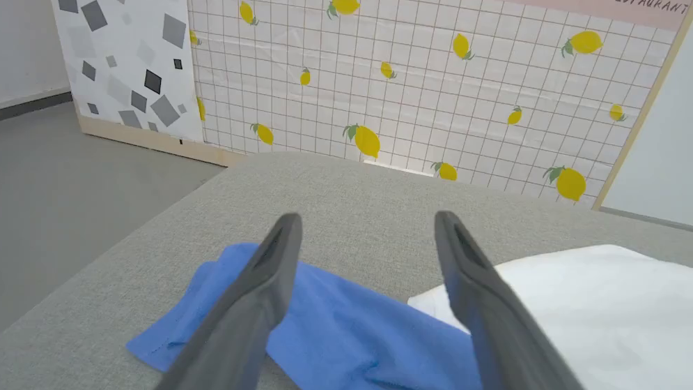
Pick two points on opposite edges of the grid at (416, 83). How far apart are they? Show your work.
True size ≈ 123.0 cm
Endpoints: (195, 49), (636, 118)
Apparent size = √((636 − 195)² + (118 − 49)²) = 446 px
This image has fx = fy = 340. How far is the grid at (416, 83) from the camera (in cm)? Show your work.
Distance from the camera = focal length × true size ÷ apparent size = 340 × 123.0 ÷ 446 = 93.8 cm
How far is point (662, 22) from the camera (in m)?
0.726
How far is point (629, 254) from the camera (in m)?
0.322
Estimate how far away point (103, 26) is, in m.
1.055
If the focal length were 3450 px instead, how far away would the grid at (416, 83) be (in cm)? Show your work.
Distance from the camera = focal length × true size ÷ apparent size = 3450 × 123.0 ÷ 446 = 951.5 cm
